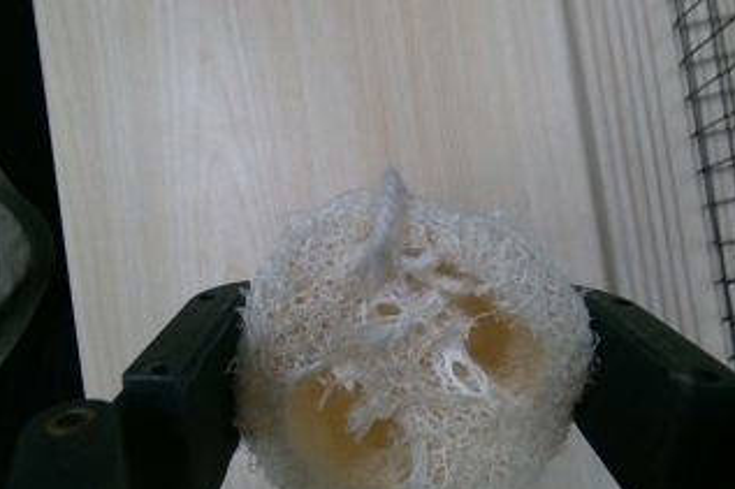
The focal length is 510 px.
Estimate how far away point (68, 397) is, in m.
0.308
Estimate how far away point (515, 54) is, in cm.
18.9
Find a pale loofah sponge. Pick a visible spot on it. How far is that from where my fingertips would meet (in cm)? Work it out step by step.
Where the fingertips would meet: pixel (396, 307), depth ≈ 11.2 cm
Pale loofah sponge: pixel (416, 353), depth ≈ 7.0 cm
Forward = object depth - fingertip depth = 7.0 - 11.2 = -4.2 cm
Right of the fingertips ≈ 0.0 cm
Down from the fingertips ≈ 0.4 cm
Total distance = √(forward² + right² + down²) = √((-4.2)² + 0.0² + 0.4²) = 4.2 cm
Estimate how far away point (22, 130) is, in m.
0.312
